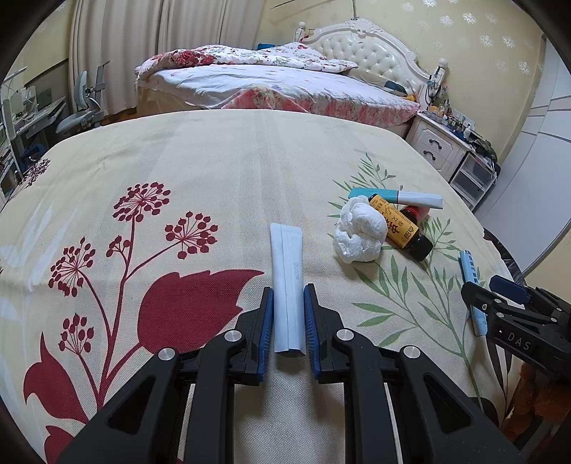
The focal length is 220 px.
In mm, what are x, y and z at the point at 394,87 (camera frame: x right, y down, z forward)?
(889, -1281, 1352)

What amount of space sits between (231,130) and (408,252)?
262mm

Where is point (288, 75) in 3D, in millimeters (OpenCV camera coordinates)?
(1, -746, 787)

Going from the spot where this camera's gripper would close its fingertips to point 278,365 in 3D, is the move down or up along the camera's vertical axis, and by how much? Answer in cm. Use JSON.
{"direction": "down", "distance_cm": 3.1}

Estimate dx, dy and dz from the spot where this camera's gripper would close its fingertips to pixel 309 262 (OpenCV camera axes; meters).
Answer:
(0.014, -0.020, 0.019)

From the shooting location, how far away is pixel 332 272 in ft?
0.482

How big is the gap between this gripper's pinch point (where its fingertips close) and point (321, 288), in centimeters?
2.3

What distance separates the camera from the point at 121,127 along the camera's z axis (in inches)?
9.86

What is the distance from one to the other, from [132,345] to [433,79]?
2.389 metres

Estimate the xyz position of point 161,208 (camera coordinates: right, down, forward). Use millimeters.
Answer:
(-104, -26, 156)

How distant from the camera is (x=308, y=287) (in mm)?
115

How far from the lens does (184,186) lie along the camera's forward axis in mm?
178

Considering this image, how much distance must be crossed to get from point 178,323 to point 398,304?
0.144 metres

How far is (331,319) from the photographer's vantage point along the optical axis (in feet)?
0.294

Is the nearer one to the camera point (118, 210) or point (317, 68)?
point (118, 210)

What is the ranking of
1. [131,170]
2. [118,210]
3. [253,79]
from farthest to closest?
[253,79] > [131,170] > [118,210]

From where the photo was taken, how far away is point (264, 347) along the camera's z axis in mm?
78

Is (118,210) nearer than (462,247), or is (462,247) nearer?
(118,210)

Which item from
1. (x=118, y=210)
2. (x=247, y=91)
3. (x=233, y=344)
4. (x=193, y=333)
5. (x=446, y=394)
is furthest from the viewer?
(x=247, y=91)

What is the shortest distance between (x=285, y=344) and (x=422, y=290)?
0.120 meters

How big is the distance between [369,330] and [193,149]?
0.249m

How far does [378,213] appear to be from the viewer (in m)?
0.144

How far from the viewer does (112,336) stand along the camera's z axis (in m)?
0.088

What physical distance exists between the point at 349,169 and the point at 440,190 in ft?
0.530

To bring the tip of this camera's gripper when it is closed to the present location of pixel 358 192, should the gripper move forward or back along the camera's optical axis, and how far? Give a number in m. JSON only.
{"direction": "forward", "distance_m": 0.080}

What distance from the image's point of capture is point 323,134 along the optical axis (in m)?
0.305
